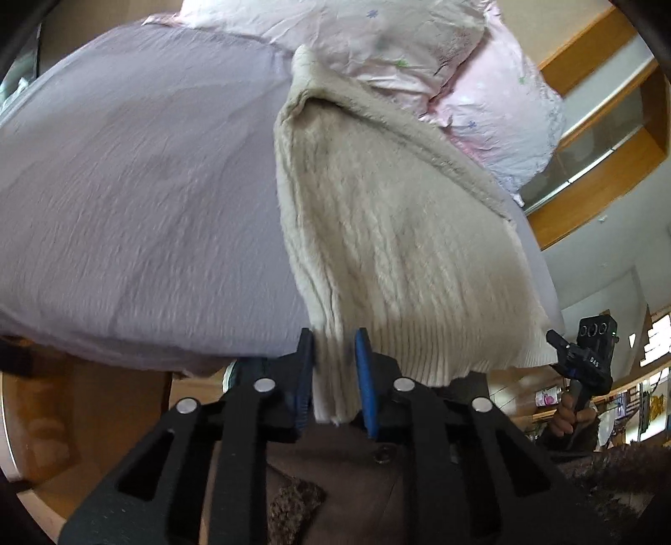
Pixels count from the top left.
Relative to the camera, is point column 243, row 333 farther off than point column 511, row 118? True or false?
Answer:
False
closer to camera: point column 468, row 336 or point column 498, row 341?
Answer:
point column 468, row 336
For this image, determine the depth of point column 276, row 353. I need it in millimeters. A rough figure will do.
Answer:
123
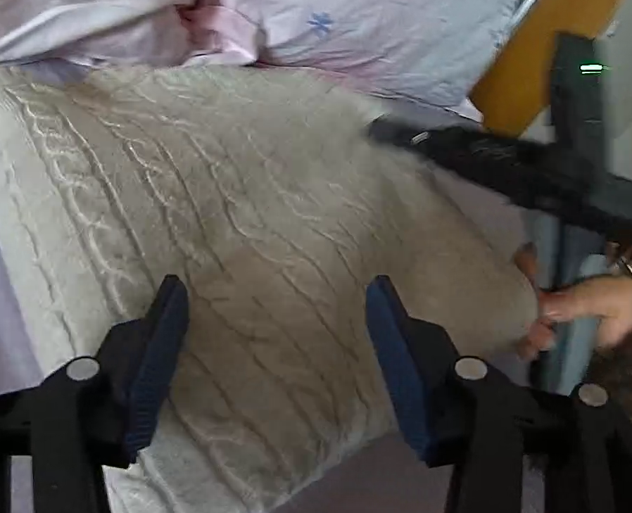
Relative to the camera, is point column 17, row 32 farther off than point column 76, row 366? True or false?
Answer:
True
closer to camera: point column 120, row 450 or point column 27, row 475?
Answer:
point column 120, row 450
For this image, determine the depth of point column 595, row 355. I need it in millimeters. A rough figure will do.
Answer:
222
